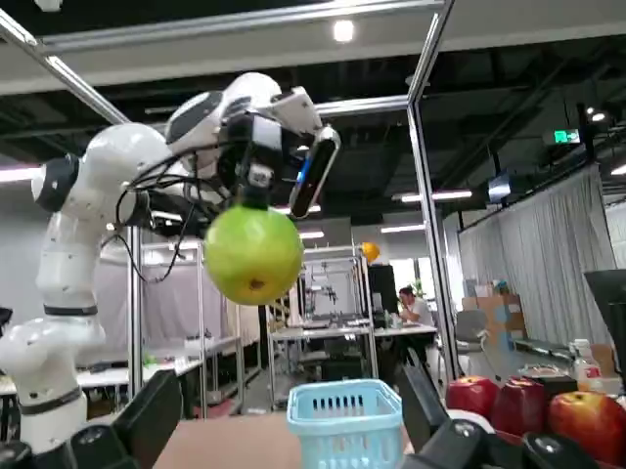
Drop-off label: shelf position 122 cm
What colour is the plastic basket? Light blue
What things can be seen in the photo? Robot arm, apples, basket, bottle, tables, chair, boxes, curtain, seated person
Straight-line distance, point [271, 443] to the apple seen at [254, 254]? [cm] Best guess: 95.1 cm.
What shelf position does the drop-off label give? 122 cm
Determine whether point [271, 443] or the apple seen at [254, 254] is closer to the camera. Going with the apple seen at [254, 254].
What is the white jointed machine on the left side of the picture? A robot arm
